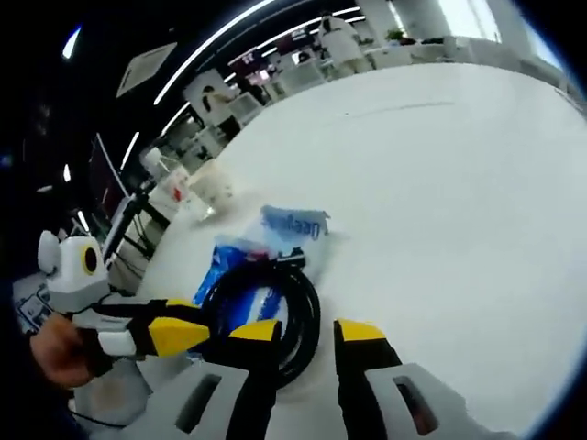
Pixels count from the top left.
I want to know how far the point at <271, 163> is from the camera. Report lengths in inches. Maybe 14.3 inches.
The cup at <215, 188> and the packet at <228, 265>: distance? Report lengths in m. ~0.164 metres
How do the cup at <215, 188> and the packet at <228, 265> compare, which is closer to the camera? The packet.
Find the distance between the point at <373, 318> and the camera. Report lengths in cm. The depth is 12.4 centimetres.
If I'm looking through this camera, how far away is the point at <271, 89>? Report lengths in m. Roughly 2.580 metres.
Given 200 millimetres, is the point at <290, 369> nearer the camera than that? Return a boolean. true
